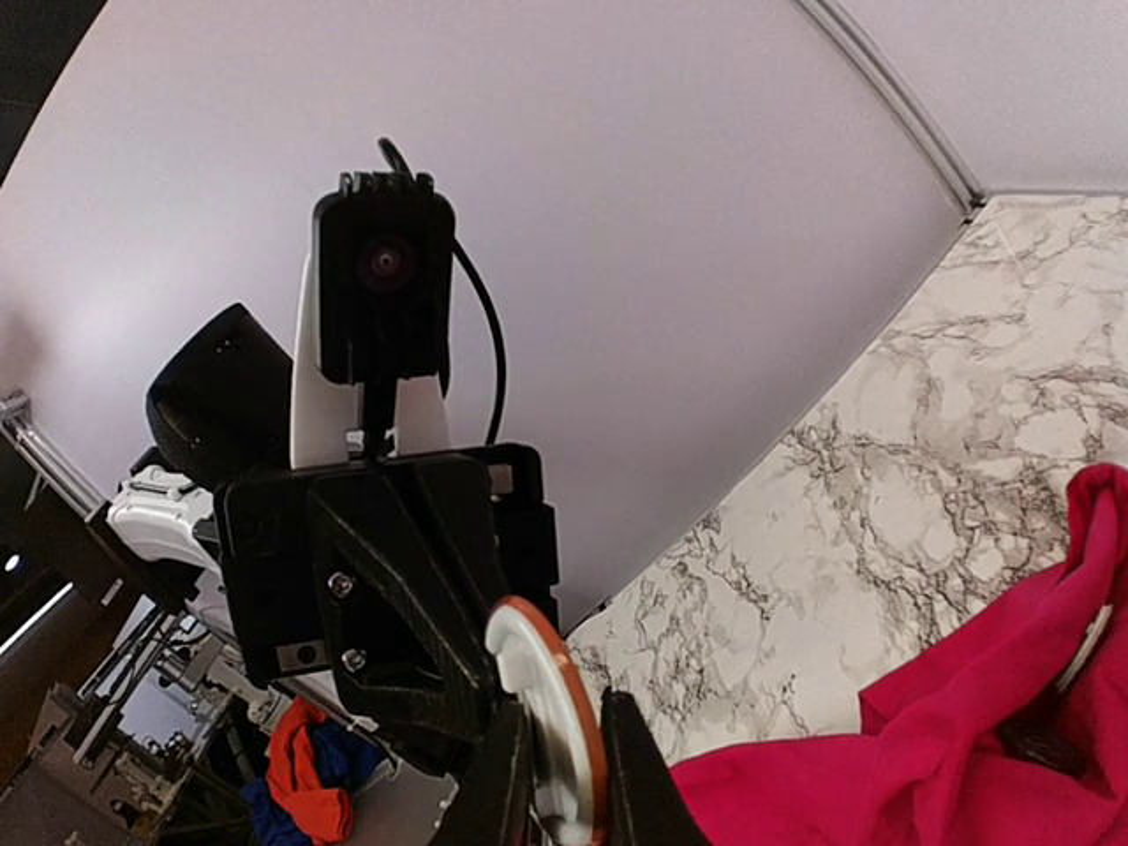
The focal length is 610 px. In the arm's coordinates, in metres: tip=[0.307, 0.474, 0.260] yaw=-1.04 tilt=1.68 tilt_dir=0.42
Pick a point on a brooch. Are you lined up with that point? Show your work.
Brooch: at (547, 714)
Where the gripper would land, going straight down: below the image
Gap right in the image ≈ 0.007 m
Gap up in the image ≈ -0.010 m (measured in the arm's xy plane; from this camera angle, the point appears above the landing spot)
Image right, in the arm's axes = (cos(yaw), sin(yaw)) = (cos(-1.04), sin(-1.04)) = (0.506, -0.862)
Image up, in the arm's axes = (-sin(yaw), cos(yaw)) = (0.862, 0.506)
Move = gap right × image right + gap up × image up = 0.007 × (0.506, -0.862) + (-0.010) × (0.862, 0.506) = (-0.005, -0.011) m
Goal = tip + move = (0.307, 0.474) + (-0.005, -0.011) = (0.302, 0.463) m
Length of the move = √((-0.005)² + (-0.011)²) = 0.012 m
Lined up (within 0.02 m)? 0.012 < 0.02, so yes
